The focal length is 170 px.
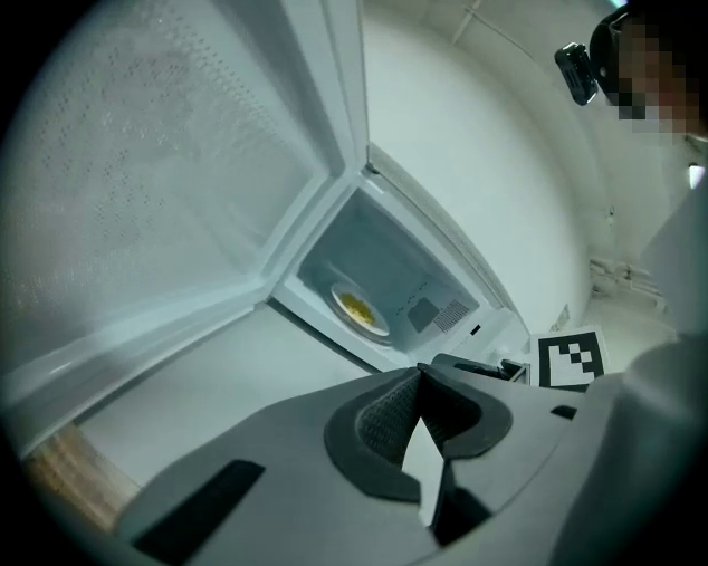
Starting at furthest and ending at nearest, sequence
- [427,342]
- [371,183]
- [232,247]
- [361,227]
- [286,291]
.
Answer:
[361,227] → [427,342] → [286,291] → [371,183] → [232,247]

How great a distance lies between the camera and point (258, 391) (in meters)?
0.144

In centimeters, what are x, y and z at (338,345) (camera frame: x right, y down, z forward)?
(-2.9, 11.9, 30.8)

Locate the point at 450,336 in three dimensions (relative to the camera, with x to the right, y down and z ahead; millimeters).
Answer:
(186, 104, 290)

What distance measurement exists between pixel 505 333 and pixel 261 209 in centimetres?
41.8

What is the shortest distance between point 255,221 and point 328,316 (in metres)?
0.187

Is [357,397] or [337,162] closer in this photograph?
[357,397]

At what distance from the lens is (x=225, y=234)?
0.114 meters

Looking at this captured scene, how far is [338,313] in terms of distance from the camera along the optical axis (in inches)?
11.81

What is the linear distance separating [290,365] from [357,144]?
26.7 cm

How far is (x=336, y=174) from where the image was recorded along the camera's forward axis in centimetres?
16.5

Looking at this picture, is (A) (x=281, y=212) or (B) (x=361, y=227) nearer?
(A) (x=281, y=212)

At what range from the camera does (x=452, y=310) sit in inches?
12.73

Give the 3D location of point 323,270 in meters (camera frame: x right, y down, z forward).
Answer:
(-0.085, -0.034, 0.461)

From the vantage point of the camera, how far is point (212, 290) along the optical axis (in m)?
0.132

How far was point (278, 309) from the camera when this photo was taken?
27.1 centimetres

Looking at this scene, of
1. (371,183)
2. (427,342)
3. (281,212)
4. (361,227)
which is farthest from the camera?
(361,227)

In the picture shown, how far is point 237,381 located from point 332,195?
0.230m

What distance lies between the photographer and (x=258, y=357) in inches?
6.96

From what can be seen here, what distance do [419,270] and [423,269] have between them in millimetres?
16

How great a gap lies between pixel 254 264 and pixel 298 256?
3.03 inches

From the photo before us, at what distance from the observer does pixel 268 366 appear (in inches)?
6.96
